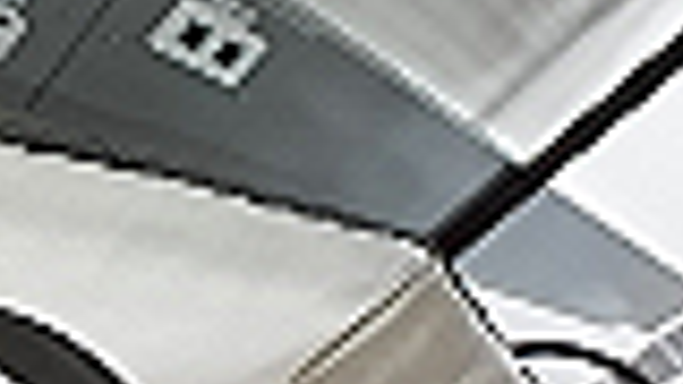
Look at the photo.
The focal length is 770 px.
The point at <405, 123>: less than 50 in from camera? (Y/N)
Y
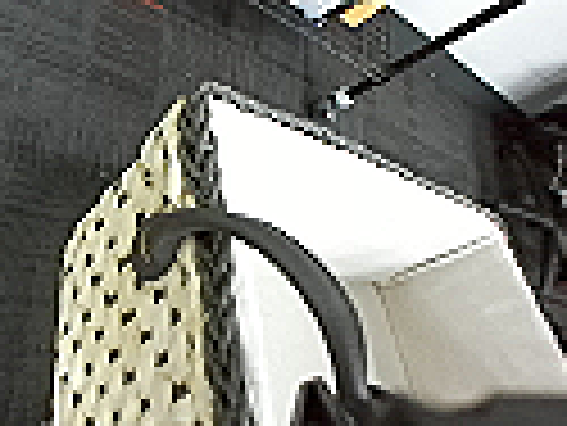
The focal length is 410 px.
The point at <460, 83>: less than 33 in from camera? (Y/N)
N
